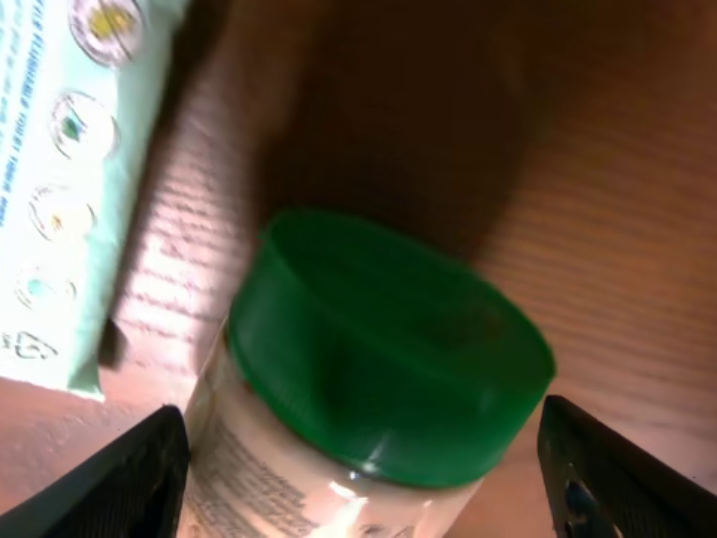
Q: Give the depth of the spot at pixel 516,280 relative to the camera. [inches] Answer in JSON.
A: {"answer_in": 5.8}
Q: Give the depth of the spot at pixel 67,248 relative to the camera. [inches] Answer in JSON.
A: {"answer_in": 3.9}
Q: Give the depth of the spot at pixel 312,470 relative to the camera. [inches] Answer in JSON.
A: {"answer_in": 3.2}
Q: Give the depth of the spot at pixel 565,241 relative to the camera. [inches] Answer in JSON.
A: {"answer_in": 5.6}
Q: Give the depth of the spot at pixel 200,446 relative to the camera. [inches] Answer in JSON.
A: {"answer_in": 3.6}
